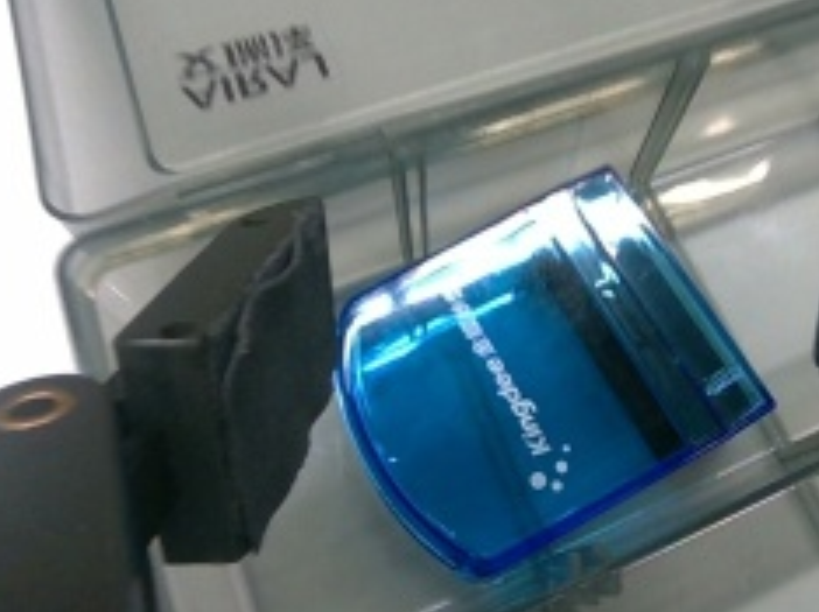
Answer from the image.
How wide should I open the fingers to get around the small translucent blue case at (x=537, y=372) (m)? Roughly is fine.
0.06
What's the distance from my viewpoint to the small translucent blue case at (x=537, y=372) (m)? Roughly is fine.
0.12
